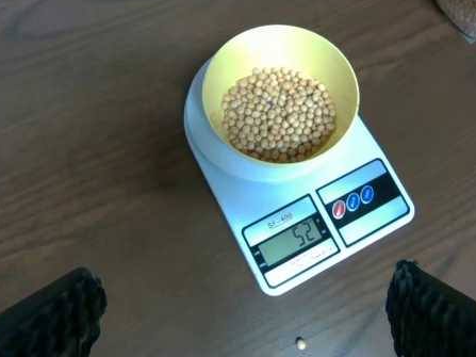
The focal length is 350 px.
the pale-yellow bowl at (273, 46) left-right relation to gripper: right
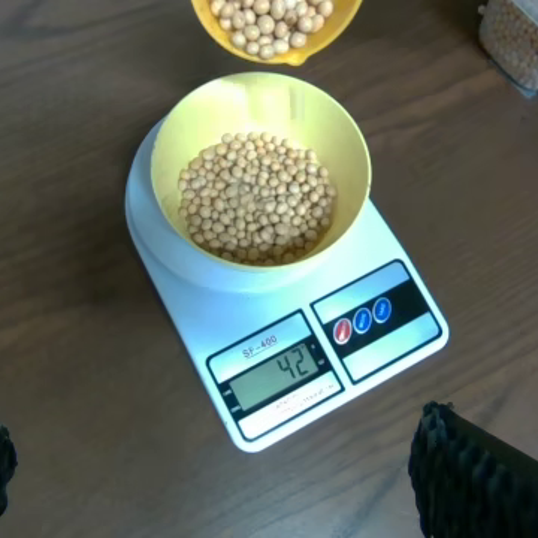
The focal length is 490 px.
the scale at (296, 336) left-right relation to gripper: right
